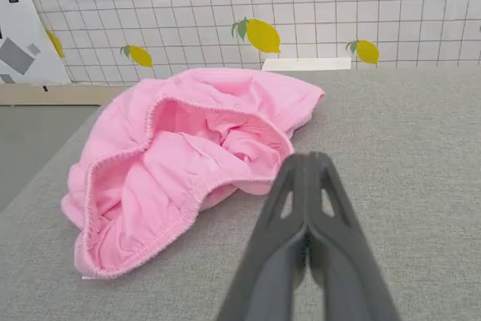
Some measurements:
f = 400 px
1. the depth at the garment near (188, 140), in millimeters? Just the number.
306
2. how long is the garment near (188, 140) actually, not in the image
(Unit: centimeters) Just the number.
21.5
